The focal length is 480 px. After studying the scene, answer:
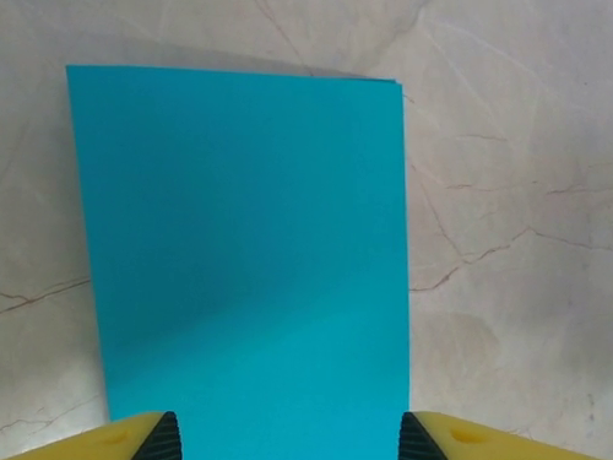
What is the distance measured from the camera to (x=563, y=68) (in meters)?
0.187

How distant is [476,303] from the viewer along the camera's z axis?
177 millimetres

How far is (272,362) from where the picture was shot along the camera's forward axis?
13.4cm

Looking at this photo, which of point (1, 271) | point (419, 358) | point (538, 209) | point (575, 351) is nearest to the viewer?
point (1, 271)

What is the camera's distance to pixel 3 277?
99 mm

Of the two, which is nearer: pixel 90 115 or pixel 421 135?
pixel 90 115

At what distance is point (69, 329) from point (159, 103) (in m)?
0.056

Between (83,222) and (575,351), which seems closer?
(83,222)

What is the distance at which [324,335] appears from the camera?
142 millimetres

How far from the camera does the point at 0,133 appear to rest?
0.316ft

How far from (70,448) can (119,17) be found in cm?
8.8

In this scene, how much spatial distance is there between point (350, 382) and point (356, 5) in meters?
0.111

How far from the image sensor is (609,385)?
0.767 ft

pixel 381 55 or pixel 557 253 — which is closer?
pixel 381 55

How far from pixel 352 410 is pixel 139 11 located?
0.126 meters

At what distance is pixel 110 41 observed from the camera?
105mm

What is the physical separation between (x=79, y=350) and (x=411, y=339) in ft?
0.340

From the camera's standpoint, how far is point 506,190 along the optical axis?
178 millimetres

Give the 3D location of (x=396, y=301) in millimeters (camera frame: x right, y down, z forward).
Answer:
(29, 23, 156)

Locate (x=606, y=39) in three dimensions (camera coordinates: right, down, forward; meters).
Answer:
(0.118, -0.075, 0.198)

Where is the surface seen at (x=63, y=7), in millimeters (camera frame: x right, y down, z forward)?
(-51, -46, 100)

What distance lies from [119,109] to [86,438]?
6.9 cm

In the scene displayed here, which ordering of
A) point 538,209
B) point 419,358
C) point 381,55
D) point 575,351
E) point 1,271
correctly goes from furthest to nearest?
point 575,351, point 538,209, point 419,358, point 381,55, point 1,271
